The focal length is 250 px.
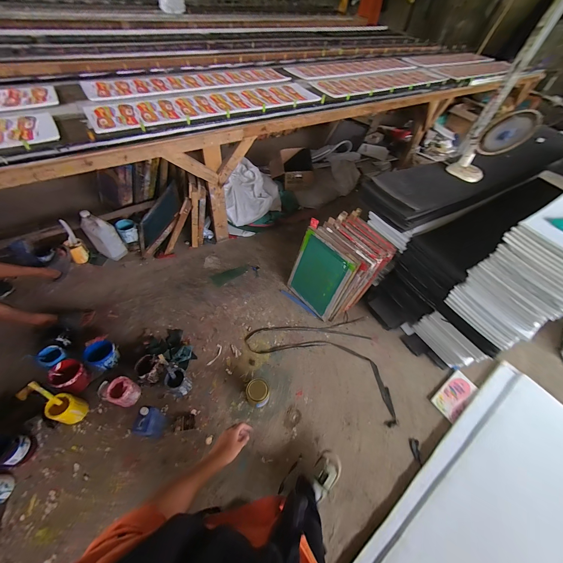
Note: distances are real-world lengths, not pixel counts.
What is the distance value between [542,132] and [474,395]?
5.803ft

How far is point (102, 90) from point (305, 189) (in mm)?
1579

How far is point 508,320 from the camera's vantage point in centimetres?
98.4

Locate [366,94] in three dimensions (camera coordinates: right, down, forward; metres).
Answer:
(0.580, -1.274, 1.675)

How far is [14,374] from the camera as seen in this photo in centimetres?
121.0

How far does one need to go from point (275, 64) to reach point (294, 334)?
217.8cm

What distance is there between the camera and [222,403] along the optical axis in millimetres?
1229

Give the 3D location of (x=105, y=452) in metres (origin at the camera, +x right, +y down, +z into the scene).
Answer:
(-0.766, 0.741, 1.068)

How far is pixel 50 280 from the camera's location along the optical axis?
149.0 cm

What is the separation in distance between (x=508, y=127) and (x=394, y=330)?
3.687 ft

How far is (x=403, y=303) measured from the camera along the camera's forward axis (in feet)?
4.793

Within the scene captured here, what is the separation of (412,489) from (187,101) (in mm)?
2311

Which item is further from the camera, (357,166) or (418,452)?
(357,166)

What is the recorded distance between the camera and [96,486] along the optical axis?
3.337ft

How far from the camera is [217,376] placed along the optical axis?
1300 millimetres

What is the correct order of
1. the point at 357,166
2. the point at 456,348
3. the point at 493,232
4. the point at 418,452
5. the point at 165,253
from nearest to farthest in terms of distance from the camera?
the point at 493,232 → the point at 418,452 → the point at 456,348 → the point at 165,253 → the point at 357,166

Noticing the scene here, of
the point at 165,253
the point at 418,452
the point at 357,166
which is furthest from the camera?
the point at 357,166

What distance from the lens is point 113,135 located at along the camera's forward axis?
1.126 meters

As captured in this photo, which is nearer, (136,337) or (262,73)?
(136,337)

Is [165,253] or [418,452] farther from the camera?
[165,253]

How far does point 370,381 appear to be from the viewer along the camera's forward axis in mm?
1330

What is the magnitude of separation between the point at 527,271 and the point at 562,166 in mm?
1469

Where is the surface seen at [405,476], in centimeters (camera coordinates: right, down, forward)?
(55.9, 87.9, 110.6)
